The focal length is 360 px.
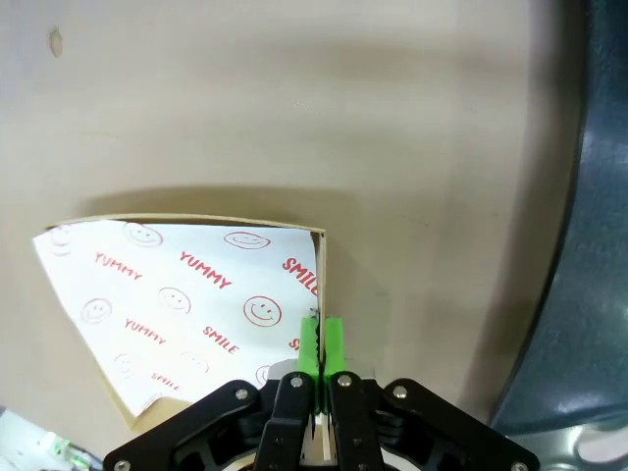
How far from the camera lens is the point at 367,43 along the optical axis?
0.12m

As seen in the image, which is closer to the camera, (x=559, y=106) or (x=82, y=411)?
(x=559, y=106)

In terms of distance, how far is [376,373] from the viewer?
0.18 metres

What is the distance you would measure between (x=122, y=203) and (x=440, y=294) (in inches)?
6.10

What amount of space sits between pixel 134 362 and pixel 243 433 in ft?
0.38

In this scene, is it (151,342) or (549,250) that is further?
(151,342)

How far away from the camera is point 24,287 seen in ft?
0.62

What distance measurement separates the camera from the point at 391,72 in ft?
0.39

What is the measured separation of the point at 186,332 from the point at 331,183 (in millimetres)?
99

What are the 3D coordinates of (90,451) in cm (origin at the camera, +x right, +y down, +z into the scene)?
(-23.3, 21.7, 27.3)

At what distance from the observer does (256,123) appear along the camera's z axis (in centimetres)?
13.2

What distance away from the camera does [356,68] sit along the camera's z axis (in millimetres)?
120

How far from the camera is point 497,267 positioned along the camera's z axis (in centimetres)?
14.6

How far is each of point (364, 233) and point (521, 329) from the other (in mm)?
98

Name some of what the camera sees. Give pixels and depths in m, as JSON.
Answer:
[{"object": "empty box", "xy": [196, 314], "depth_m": 0.157}]

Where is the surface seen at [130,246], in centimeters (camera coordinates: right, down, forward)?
(-8.0, 0.1, 14.0)

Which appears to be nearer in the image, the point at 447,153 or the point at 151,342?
the point at 447,153

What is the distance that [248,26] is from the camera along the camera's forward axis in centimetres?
11.7
